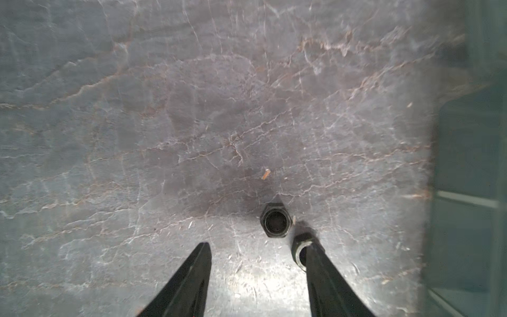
the black nut located at (275, 218) left/right of gripper ... right
forward reach from fingertips to the black nut located at (275, 218) ... 3.3 cm
